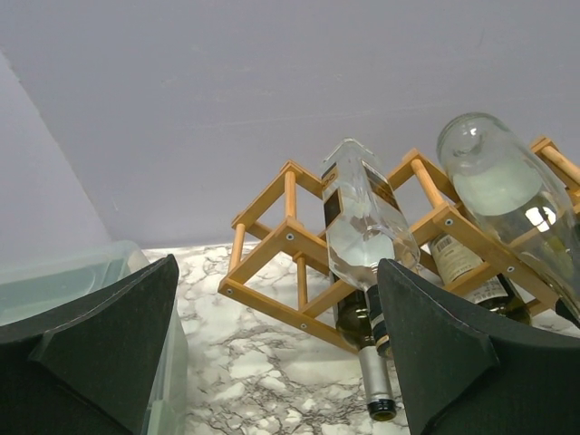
<question>Keeping the wine rack seen at column 291, row 239 where it is, which way must the brown label seen at column 381, row 189 be moved to reach it, right or left?</question>
<answer>left</answer>
<question>Tell me if the gripper is on the right or left side of the wine bottle seen at column 367, row 228 as shown in the photo.</question>
<answer>left</answer>
<question>Would a 11 cm forward shift leave the gripper's fingertips short of the brown label seen at column 381, row 189? Answer yes or no.</question>
<answer>Yes</answer>
